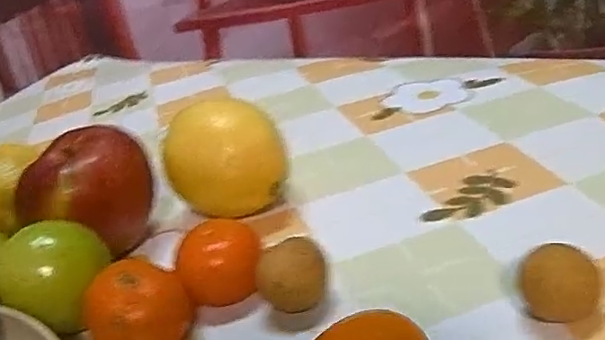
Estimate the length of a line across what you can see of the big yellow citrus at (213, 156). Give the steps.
Real span ≈ 5.9 cm
Edge pixels: (161, 156), (287, 156)
Span in pixels = 287 − 161 = 126 px
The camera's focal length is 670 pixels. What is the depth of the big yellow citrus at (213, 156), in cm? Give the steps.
Distance from the camera = focal length × real span / span in pixels = 670 × 5.9 / 126 = 31.4 cm
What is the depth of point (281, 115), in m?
0.421
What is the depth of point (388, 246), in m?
0.274
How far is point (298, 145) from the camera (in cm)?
37.9
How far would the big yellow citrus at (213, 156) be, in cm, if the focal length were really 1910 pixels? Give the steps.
Distance from the camera = focal length × real span / span in pixels = 1910 × 5.9 / 126 = 89.4 cm
